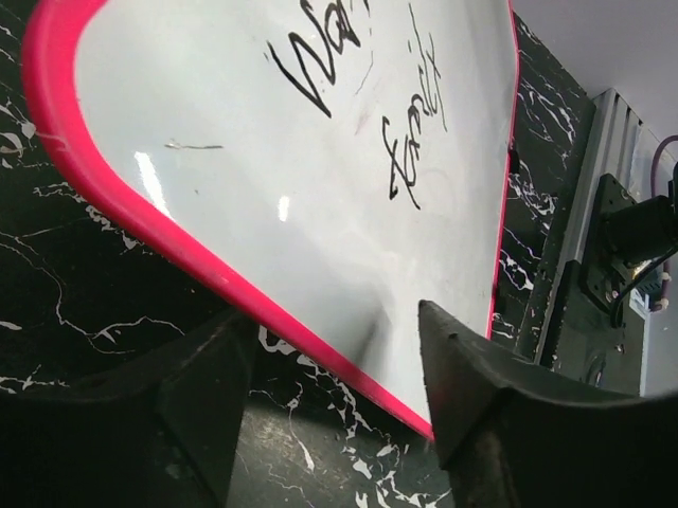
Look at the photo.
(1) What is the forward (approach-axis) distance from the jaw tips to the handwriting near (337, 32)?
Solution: 0.059 m
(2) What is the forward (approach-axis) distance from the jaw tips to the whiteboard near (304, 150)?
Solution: 0.017 m
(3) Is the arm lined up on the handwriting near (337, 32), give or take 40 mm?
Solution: no
